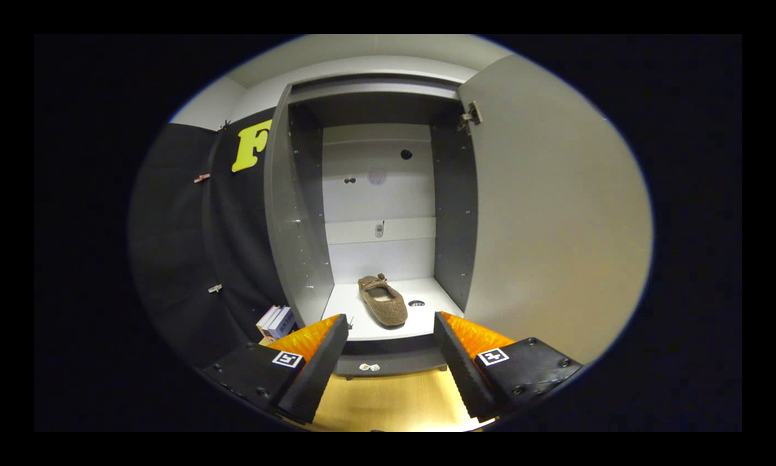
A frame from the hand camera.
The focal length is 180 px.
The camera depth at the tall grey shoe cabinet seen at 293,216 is 0.309 meters.
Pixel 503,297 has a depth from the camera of 0.243 meters.
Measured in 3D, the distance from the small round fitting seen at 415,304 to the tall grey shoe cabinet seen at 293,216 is 0.371 meters.
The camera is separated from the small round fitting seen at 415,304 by 0.439 meters.
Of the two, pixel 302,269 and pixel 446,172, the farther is pixel 446,172.
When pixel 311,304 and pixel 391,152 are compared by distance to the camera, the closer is pixel 311,304.
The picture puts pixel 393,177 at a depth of 0.529 meters.
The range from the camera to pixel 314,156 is 0.419 meters.
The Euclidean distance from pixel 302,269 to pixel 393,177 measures 0.398 meters.
